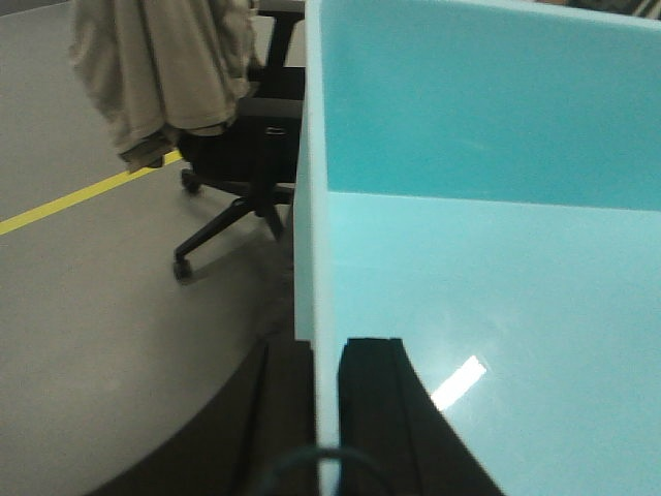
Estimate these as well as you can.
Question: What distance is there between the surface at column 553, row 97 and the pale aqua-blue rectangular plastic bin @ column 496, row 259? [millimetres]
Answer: 78 millimetres

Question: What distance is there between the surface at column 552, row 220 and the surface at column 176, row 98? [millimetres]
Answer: 1023 millimetres

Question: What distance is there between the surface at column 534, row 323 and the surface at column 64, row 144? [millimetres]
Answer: 2362 millimetres

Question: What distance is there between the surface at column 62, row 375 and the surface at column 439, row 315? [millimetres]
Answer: 1008 millimetres

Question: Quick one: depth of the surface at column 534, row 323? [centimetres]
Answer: 23 centimetres

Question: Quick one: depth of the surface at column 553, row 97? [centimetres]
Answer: 24 centimetres

